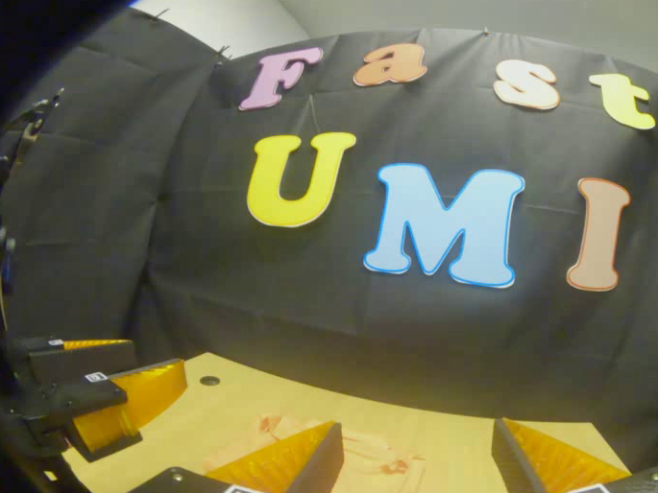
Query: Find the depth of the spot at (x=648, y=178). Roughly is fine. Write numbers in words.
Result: Four hundred nineteen millimetres.
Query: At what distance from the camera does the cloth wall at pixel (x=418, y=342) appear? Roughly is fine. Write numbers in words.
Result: Six hundred thirty-four millimetres.
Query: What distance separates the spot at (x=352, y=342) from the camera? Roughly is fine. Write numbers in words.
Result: Six hundred ninety-eight millimetres.
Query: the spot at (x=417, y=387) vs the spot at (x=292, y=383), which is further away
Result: The spot at (x=292, y=383).
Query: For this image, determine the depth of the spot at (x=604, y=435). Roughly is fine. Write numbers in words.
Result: Three hundred seventy-seven millimetres.
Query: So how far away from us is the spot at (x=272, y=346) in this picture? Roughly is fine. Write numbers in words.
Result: Seven hundred ninety millimetres.
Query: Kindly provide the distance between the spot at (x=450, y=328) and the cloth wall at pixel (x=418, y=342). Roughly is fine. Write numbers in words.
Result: Eighty-three millimetres.
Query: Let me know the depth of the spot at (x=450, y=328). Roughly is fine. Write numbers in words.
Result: Six hundred nine millimetres.
